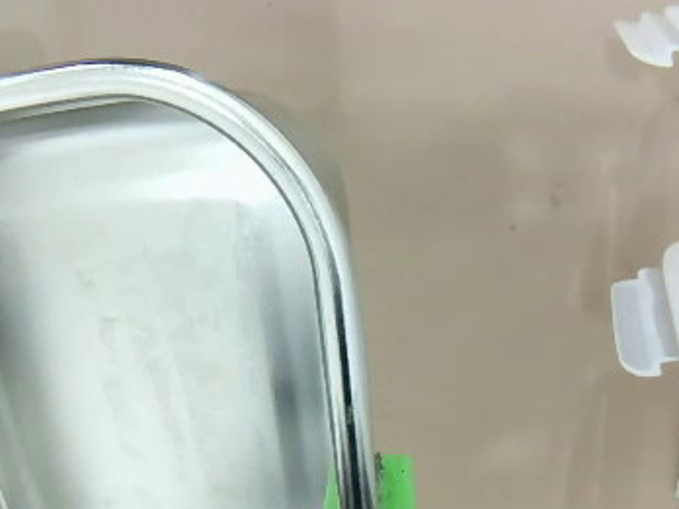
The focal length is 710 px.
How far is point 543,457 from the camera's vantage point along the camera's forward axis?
38.4 centimetres

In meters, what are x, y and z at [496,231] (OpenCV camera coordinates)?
(0.084, -0.014, 0.377)

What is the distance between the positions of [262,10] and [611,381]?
288 mm

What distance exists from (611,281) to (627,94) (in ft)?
0.334

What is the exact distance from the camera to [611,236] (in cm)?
36.2

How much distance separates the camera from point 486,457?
1.285ft

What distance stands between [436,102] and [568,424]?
0.635ft

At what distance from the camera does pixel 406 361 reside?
15.63 inches

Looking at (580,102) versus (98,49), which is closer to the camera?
(580,102)

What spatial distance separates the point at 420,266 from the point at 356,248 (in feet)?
0.122

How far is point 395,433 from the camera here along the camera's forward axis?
0.403 meters

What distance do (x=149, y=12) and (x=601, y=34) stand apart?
26.3 centimetres

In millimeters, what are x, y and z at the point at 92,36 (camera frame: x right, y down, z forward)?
(-156, -142, 421)

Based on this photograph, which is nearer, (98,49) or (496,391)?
(496,391)

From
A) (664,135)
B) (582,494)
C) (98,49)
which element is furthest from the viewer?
(98,49)

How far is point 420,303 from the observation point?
0.392 metres

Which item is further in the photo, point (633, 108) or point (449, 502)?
point (449, 502)

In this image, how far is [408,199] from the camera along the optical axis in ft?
1.269

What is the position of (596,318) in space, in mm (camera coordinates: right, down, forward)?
(140, 33, 369)

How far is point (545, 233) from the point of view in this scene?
371 mm

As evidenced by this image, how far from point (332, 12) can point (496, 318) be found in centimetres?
19.3

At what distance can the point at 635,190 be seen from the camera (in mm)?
357

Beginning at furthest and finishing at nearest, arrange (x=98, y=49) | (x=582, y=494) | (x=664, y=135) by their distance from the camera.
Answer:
(x=98, y=49), (x=582, y=494), (x=664, y=135)
